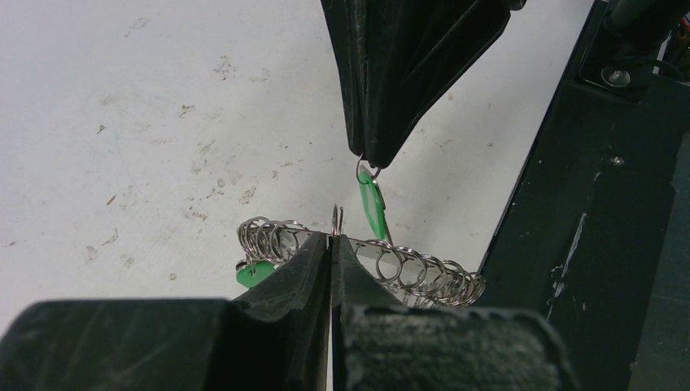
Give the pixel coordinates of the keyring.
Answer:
(408, 265)

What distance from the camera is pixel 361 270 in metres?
0.100

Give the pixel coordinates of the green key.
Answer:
(372, 207)

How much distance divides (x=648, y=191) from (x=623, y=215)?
1.56 inches

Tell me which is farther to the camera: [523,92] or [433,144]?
[523,92]

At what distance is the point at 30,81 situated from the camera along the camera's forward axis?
415 mm

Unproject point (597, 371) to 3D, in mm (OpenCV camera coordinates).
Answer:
(206, 138, 281)

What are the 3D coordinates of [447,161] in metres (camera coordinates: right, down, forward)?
(0.107, -0.039, 0.359)

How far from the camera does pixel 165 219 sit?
34.3cm

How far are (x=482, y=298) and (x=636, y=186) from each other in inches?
7.76

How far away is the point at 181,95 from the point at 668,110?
0.536 metres

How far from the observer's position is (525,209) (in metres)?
0.336

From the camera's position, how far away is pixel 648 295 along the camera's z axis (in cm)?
30.3

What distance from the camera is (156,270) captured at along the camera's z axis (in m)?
0.323

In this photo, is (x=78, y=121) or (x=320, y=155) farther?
(x=78, y=121)

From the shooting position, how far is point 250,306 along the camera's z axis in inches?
2.85

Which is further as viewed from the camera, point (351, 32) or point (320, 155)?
point (320, 155)

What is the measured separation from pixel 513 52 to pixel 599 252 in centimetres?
24.3

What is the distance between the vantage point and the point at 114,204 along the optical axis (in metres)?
0.351
